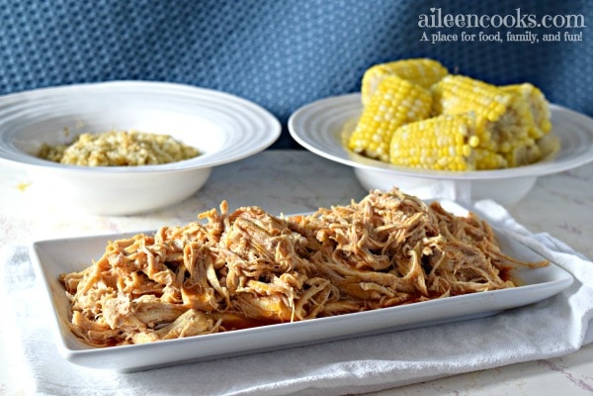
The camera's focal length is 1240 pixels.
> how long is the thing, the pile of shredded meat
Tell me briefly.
around 0.307 m
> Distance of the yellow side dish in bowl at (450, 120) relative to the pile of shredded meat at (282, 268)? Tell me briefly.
About 0.278 m.
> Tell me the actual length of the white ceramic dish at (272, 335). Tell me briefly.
It's about 0.330 m long.
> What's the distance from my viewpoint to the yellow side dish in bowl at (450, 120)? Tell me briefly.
1.013 m.
